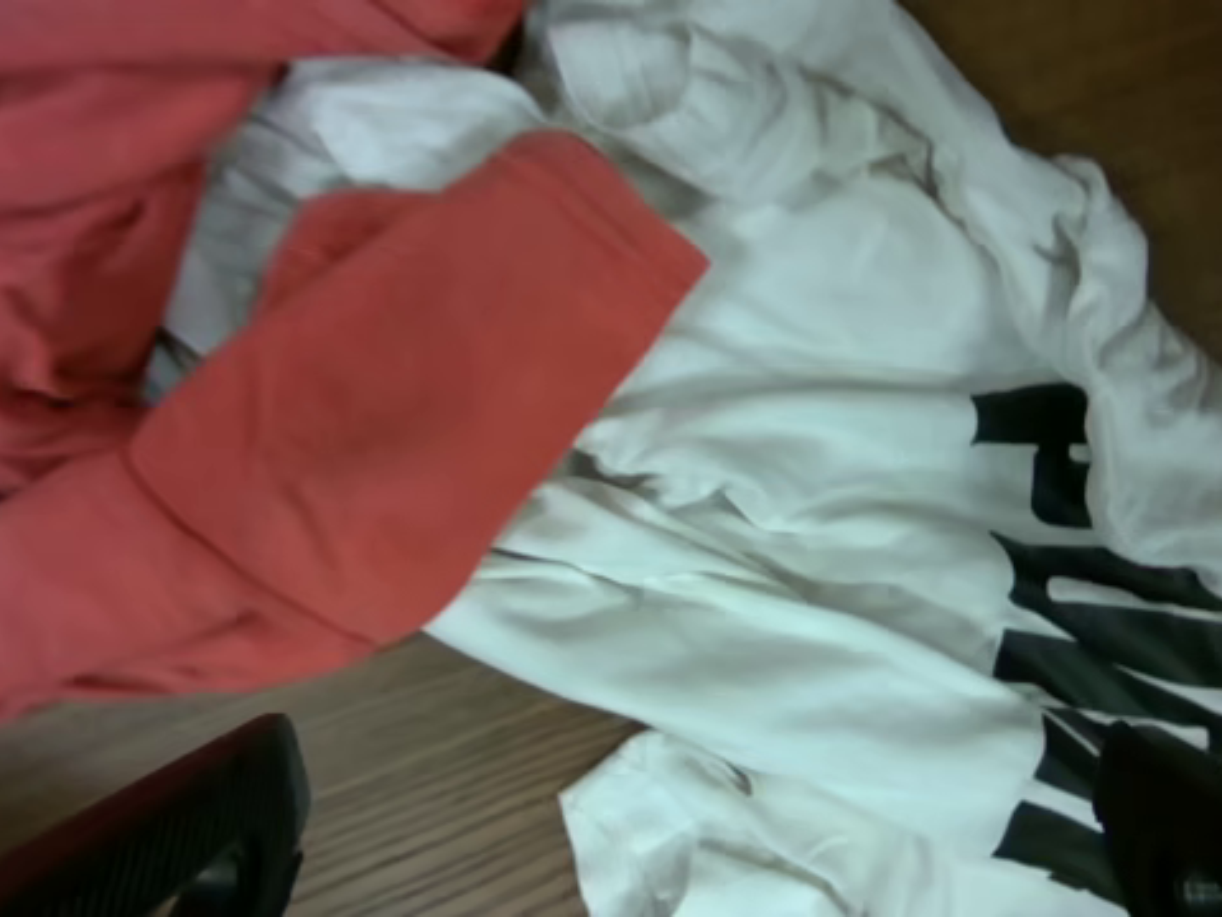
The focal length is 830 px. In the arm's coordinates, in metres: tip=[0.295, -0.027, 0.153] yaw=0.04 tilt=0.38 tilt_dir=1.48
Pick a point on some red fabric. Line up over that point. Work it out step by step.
Red fabric: pixel (230, 551)
Spot straight below the gripper: (692, 553)
Gap right in the picture ≈ -0.117 m
Gap up in the picture ≈ 0.005 m
Picture right, in the arm's axes = (cos(yaw), sin(yaw)) = (cos(0.04), sin(0.04)) = (0.999, 0.040)
Picture up, in the arm's axes = (-sin(yaw), cos(yaw)) = (-0.040, 0.999)
Move = gap right · picture right + gap up · picture up = -0.117 · (0.999, 0.040) + 0.005 · (-0.040, 0.999) = (-0.117, 0.000) m
Target = tip + move = (0.295, -0.027) + (-0.117, 0.000) = (0.178, -0.027) m
Distance to move = √((-0.117)² + 0.000²) = 0.117 m
Lined up before the move (within 0.02 m)? 0.117 ≥ 0.02, so no
